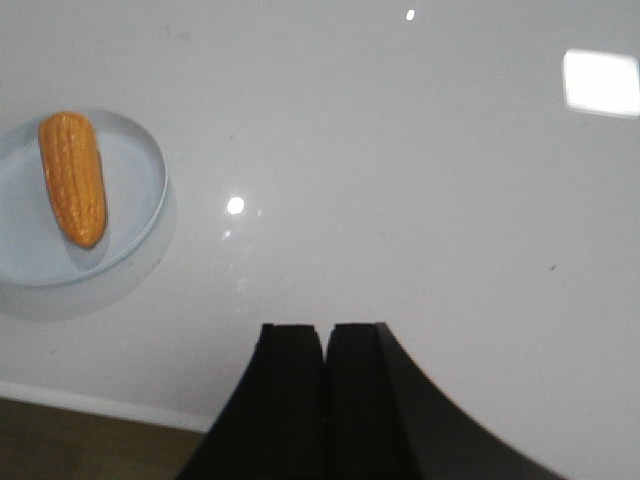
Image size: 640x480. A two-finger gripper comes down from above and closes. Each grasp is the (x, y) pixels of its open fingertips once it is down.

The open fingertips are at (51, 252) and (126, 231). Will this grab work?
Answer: No

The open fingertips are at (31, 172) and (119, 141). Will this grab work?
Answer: Yes

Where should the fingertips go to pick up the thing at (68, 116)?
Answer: [[43, 194], [115, 177]]

